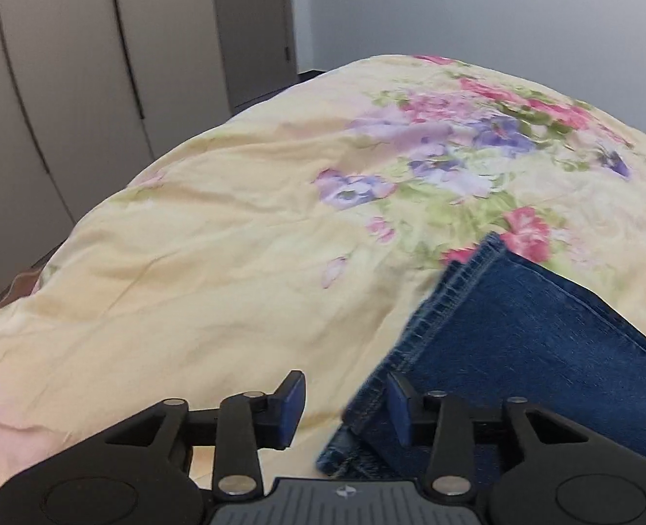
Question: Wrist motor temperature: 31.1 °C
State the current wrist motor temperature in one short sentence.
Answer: The wrist motor temperature is 31.1 °C.

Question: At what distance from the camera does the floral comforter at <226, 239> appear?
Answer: 11.1 inches

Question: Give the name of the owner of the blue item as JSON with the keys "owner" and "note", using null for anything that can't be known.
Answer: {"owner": null, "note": "The photo can't show who owns it."}

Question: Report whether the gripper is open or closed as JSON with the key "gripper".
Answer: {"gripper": "open"}

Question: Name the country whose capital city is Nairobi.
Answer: Kenya

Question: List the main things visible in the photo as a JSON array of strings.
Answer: ["floral bed cover", "folded blue denim", "black gripper", "grey panels", "wall"]

